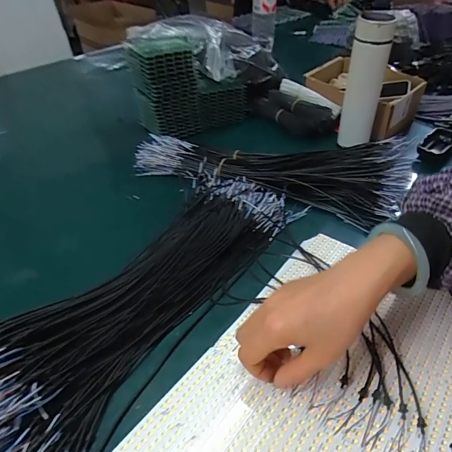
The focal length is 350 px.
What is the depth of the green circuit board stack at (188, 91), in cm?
71.8
